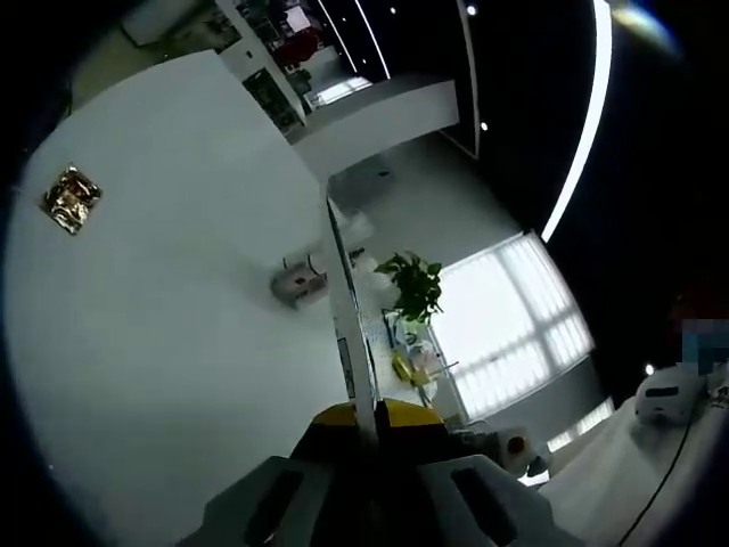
Query: Identify the one closer to the camera: the surface at column 358, row 155 or the surface at column 416, row 157.
Result: the surface at column 358, row 155
Query: please estimate depth for the surface at column 449, row 124
[m]
Result: 2.5 metres
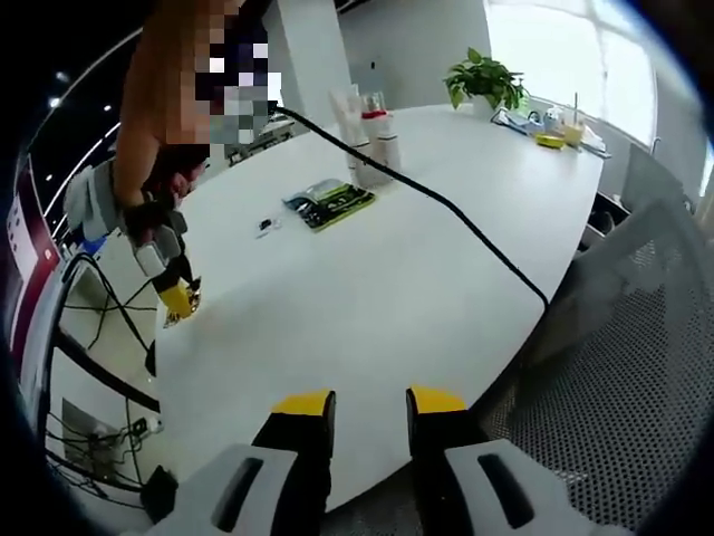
Query: Identify the one closer to the camera: the surface at column 331, row 162 or the surface at column 232, row 355.
Result: the surface at column 232, row 355
Query: please estimate depth for the surface at column 251, row 355
[m]
Result: 0.2 metres
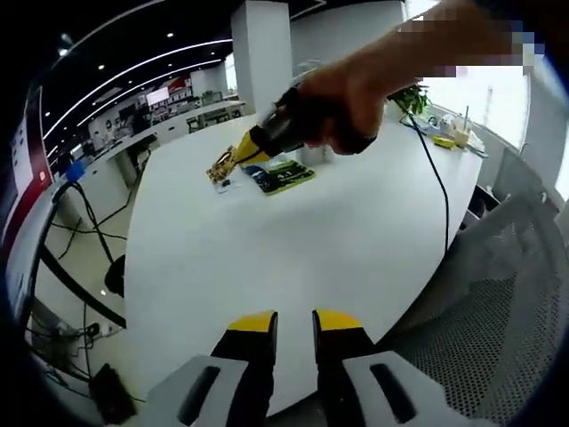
Query: Identify the one closer to the camera: the surface at column 390, row 251 or the surface at column 351, row 124.
Result: the surface at column 351, row 124
Query: please estimate depth for the surface at column 378, row 200
[m]
Result: 0.3 metres
